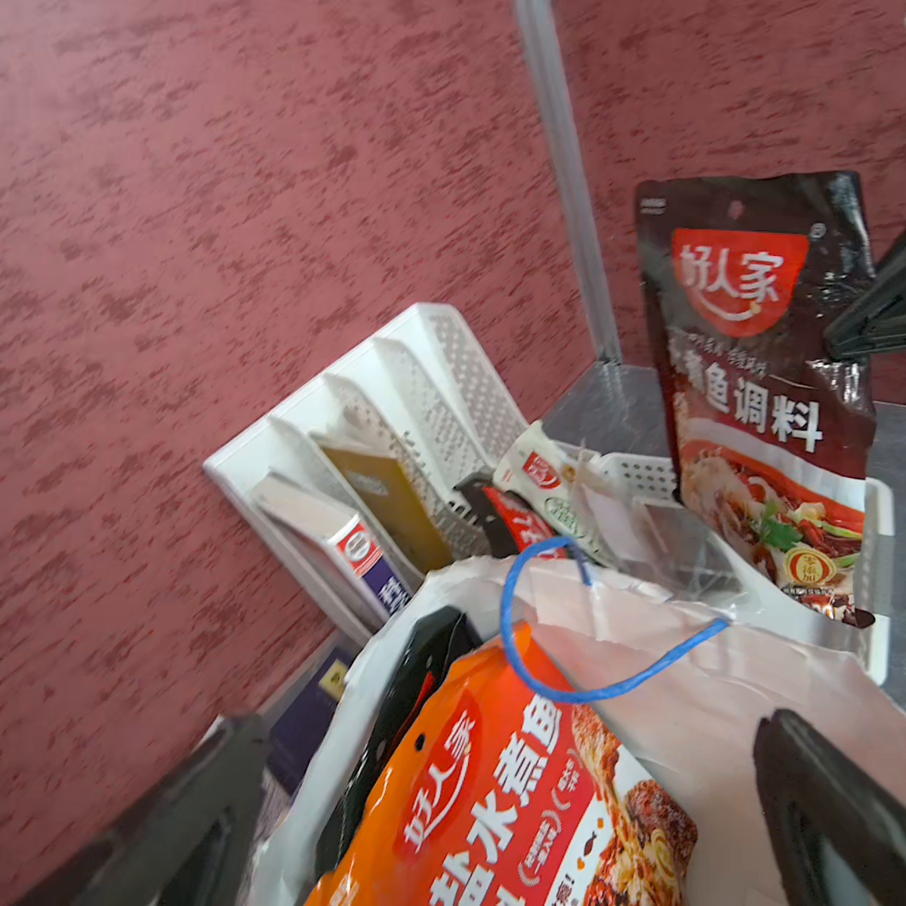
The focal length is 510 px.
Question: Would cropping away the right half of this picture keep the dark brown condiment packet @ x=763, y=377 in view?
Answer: no

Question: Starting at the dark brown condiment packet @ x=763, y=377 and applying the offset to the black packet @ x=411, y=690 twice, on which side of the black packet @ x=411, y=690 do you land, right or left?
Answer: left

